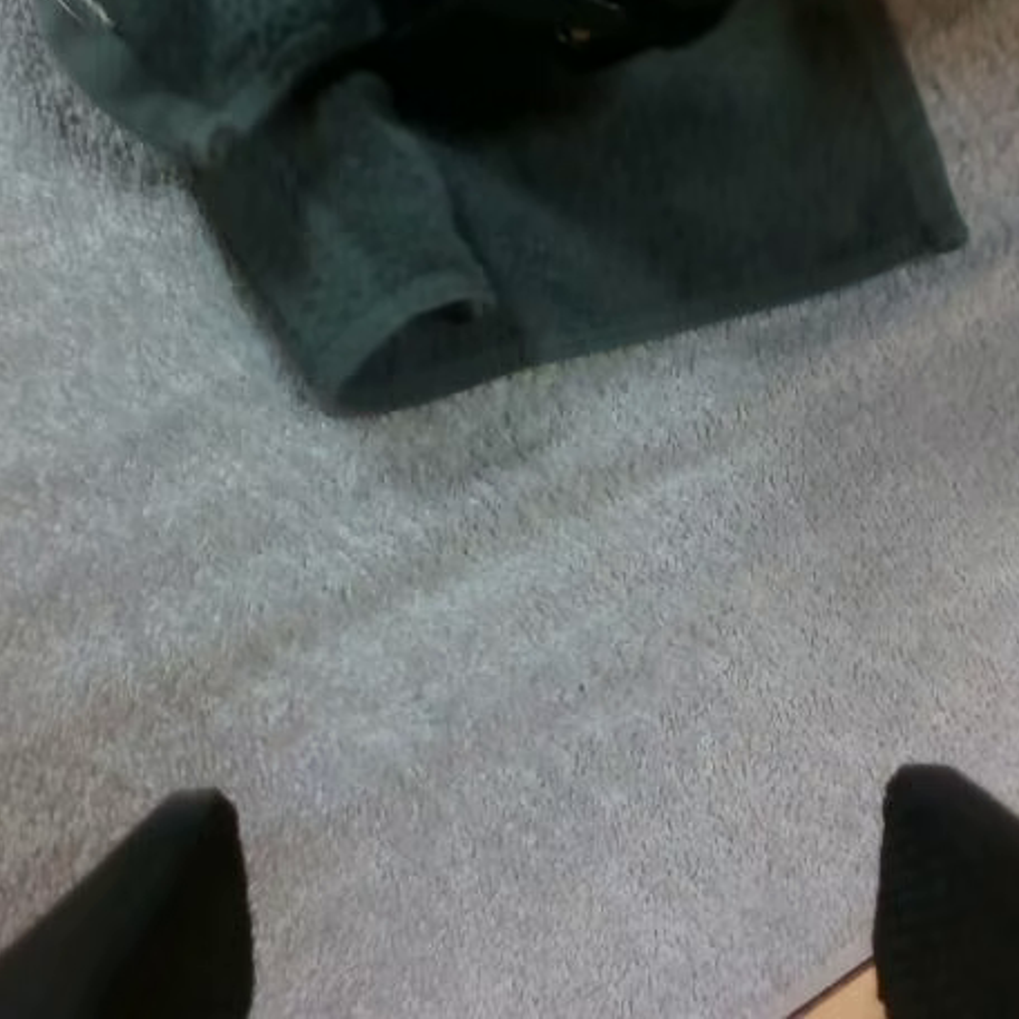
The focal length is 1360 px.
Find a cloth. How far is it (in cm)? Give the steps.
Location: (430, 253)
Edge pixels: (199, 177), (947, 190)
Span in pixels = √((947 − 199)² + (190 − 177)²) = 748 px
Actual span ≈ 21.0 cm
Depth = focal length × actual span / span in pixels = 1360 × 21.0 / 748 = 38.2 cm
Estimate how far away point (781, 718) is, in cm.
35.9
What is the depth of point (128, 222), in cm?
34.2
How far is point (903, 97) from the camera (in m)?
0.393
